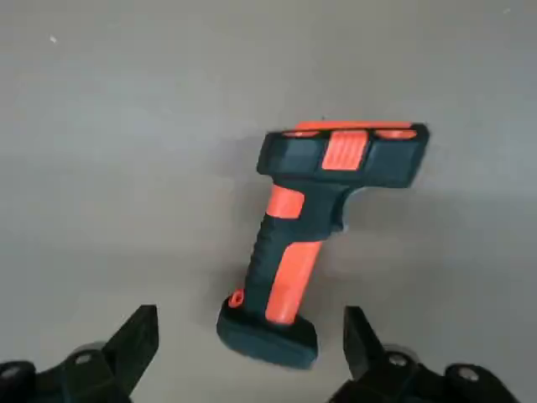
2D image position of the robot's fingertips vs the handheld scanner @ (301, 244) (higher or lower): lower
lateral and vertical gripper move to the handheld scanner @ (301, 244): 2.8 cm right, 1.8 cm up
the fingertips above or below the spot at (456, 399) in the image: above
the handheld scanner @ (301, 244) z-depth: 21.4 cm
